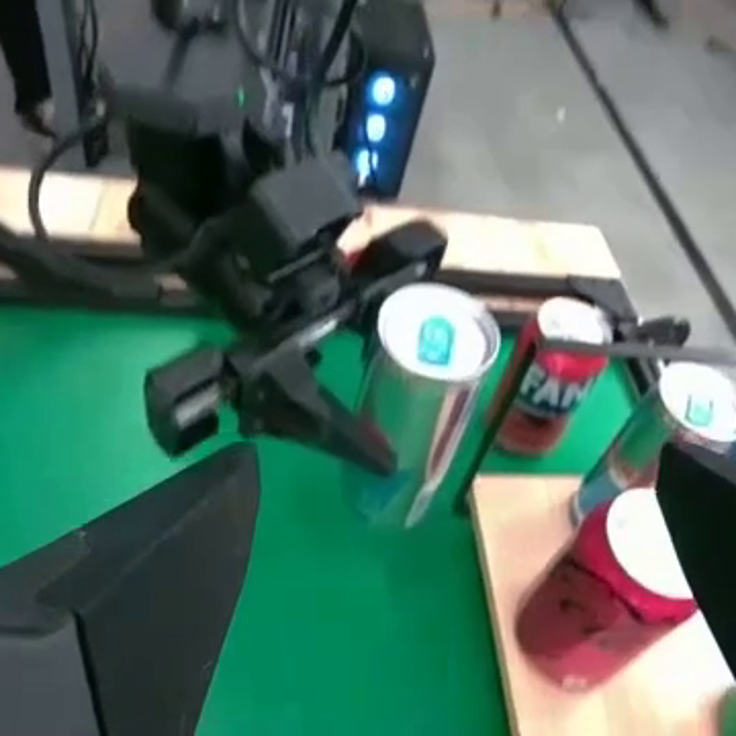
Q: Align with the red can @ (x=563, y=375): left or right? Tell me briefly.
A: It's right for the red can @ (x=563, y=375).
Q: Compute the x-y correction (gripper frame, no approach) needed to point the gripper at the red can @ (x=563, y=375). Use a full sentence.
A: The gripper should go 9.5 centimetres to the right and 11.6 centimetres down.
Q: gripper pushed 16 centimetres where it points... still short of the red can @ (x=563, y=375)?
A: yes
